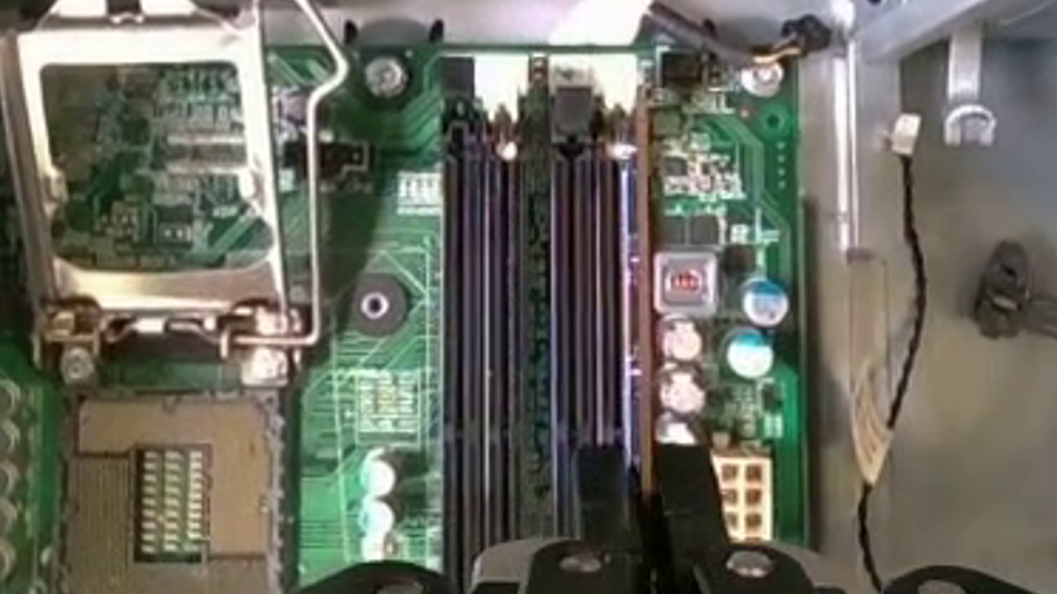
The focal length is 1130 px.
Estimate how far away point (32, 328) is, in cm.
21.3
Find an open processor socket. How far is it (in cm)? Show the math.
Pixel: (169, 484)
Endpoints: (66, 505), (279, 505)
Apparent size = 279 − 66 = 213 px
Physical size ≈ 4.0 cm
Distance from the camera = focal length × physical size ÷ apparent size = 1130 × 4.0 ÷ 213 = 21.2 cm
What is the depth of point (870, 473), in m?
0.21
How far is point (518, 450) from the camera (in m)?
0.21
